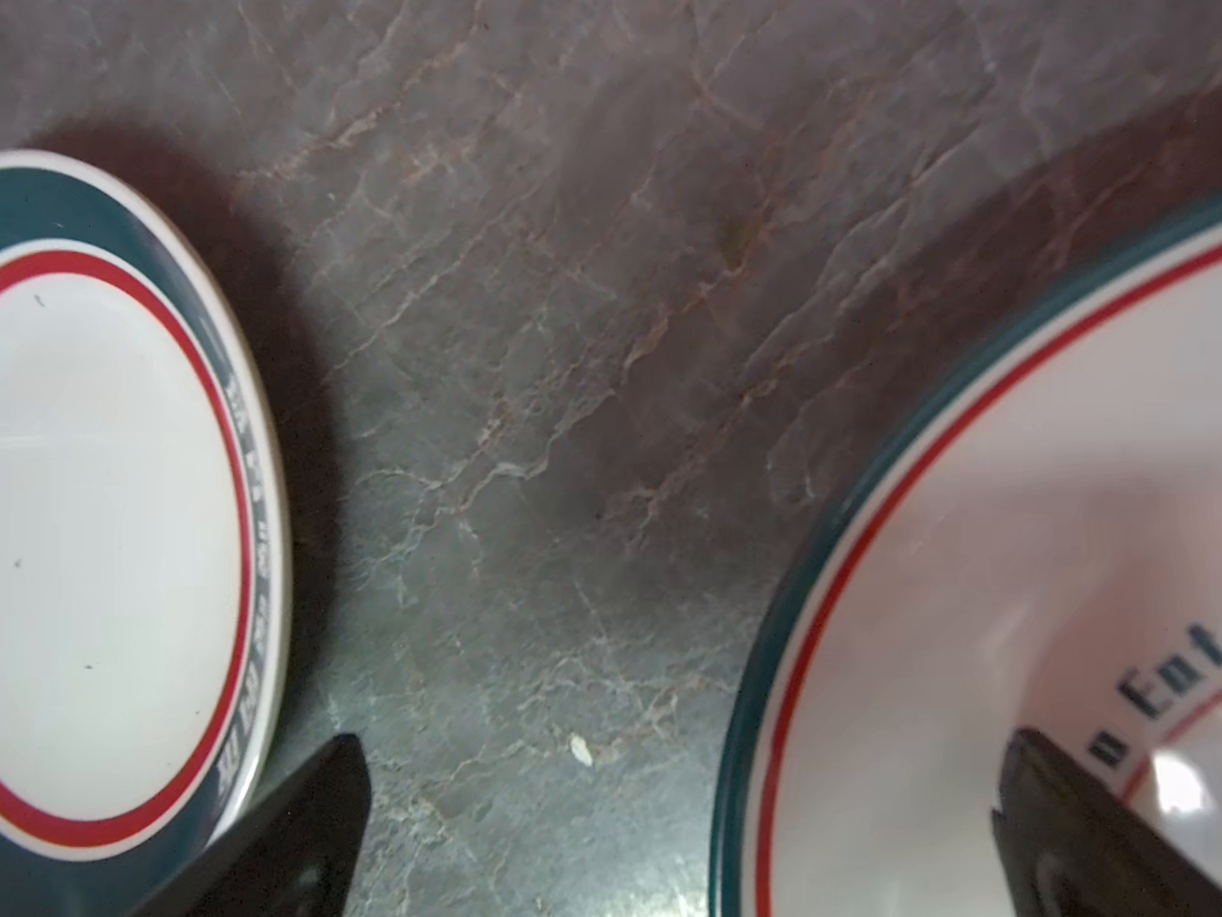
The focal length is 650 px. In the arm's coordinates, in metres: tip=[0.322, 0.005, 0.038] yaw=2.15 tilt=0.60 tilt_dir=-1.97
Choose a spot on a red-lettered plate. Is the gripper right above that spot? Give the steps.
Red-lettered plate: pixel (1208, 547)
Spot straight below the gripper: (719, 702)
Offset right in the image ≈ 0.073 m
Offset up in the image ≈ 0.032 m
Image right, in the arm's axes = (cos(yaw), sin(yaw)) = (cos(2.15), sin(2.15)) = (-0.547, 0.837)
Image up, in the arm's axes = (-sin(yaw), cos(yaw)) = (-0.837, -0.547)
Move = offset right · image right + offset up · image up = 0.073 · (-0.547, 0.837) + 0.032 · (-0.837, -0.547) = (-0.067, 0.044) m
Target = tip + move = (0.322, 0.005) + (-0.067, 0.044) = (0.255, 0.049) m
Length of the move = √((-0.067)² + 0.044²) = 0.080 m
Lined up (within 0.02 m)? 0.080 ≥ 0.02, so no
